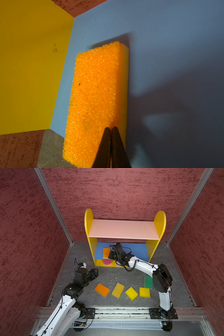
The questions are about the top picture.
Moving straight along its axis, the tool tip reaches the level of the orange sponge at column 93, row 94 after 0.031 m.
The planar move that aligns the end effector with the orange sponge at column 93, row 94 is 0.015 m left and 0.015 m up.
